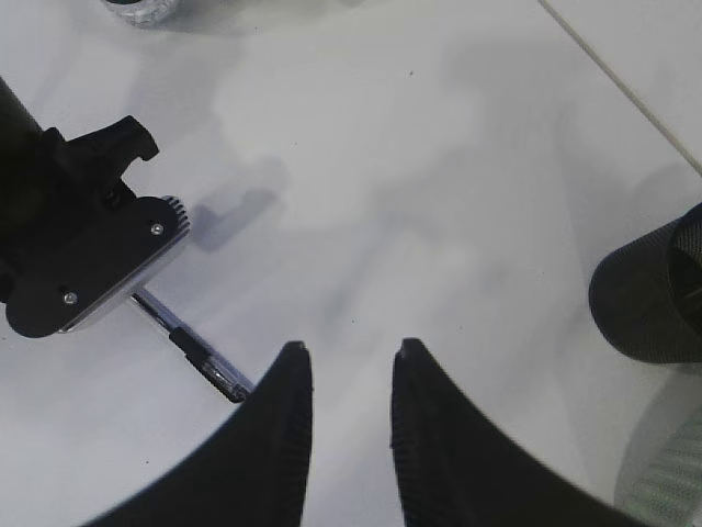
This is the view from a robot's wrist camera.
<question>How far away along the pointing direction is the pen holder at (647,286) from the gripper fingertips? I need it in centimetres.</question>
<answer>Roughly 14.5 centimetres.</answer>
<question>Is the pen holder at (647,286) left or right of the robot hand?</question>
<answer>From what I can see, right.</answer>
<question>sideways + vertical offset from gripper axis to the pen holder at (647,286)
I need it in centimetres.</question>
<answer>Move 15.9 centimetres to the right and 6.4 centimetres down.</answer>
